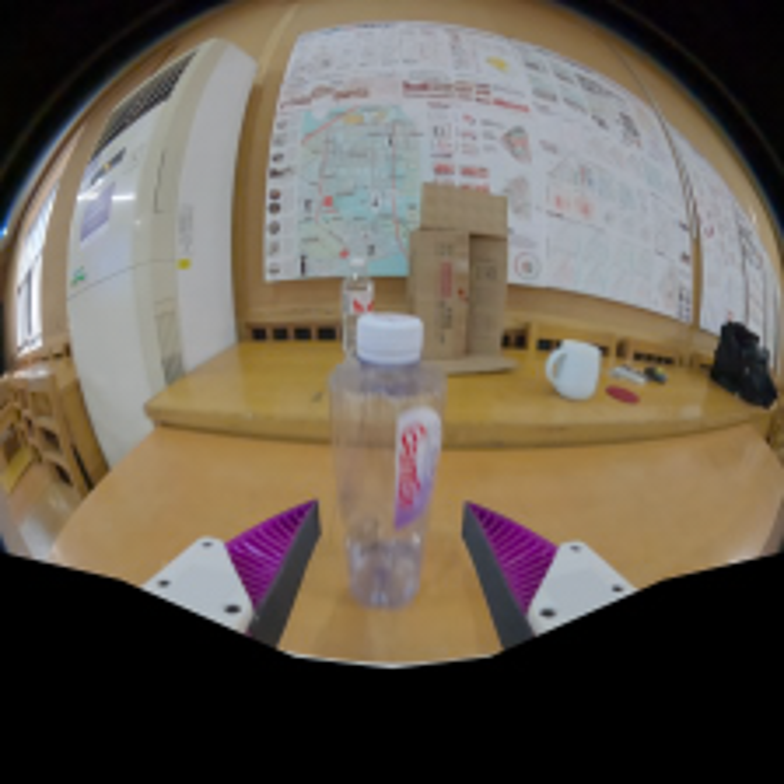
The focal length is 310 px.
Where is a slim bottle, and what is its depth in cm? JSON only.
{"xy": [386, 407], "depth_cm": 13.6}
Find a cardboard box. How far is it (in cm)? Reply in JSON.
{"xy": [460, 246], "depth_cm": 59.3}
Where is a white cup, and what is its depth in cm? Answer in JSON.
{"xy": [572, 369], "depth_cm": 48.8}
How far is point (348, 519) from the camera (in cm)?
17.6
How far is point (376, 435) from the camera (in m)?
0.14
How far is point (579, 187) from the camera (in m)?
0.66
